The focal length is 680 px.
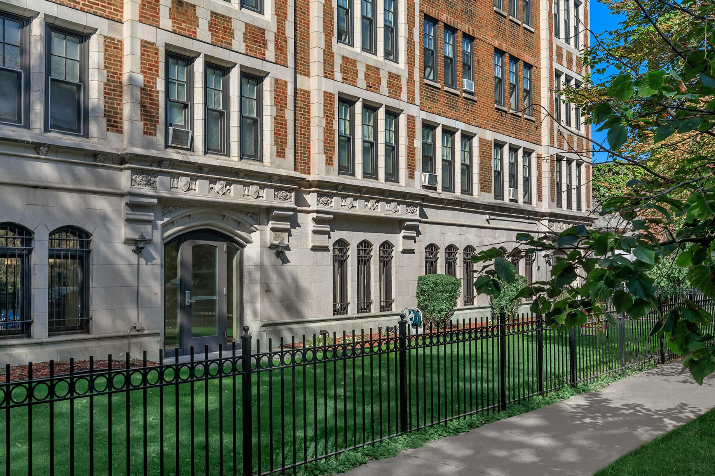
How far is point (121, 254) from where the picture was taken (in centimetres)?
1404

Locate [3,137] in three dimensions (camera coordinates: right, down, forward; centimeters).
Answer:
(-628, -179, 1244)

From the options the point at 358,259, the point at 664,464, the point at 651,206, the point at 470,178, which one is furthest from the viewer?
the point at 470,178

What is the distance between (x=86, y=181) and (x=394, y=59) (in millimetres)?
11327

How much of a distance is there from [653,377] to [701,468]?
6.30 metres

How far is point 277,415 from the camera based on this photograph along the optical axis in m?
9.71

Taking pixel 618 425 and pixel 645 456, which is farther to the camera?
pixel 618 425

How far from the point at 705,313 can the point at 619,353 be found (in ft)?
33.4

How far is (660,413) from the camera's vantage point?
9728 mm

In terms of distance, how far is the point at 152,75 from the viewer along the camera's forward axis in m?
14.7

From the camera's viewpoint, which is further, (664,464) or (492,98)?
(492,98)

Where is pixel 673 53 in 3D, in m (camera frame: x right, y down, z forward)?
(2.91, -1.70, 6.20)

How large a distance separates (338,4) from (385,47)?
233cm

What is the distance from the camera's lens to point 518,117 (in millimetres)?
28158

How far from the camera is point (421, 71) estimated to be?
22.5 metres

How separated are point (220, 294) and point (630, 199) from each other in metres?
13.4

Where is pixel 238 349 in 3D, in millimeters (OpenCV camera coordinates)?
(-2720, 2552, 15672)

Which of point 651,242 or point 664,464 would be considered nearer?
point 651,242

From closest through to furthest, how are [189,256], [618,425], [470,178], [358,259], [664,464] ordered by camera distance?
[664,464] → [618,425] → [189,256] → [358,259] → [470,178]

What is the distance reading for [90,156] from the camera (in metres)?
13.7

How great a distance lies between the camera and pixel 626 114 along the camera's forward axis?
10.9ft

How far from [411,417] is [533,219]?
21.1m

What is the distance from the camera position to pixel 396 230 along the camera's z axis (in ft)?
69.9
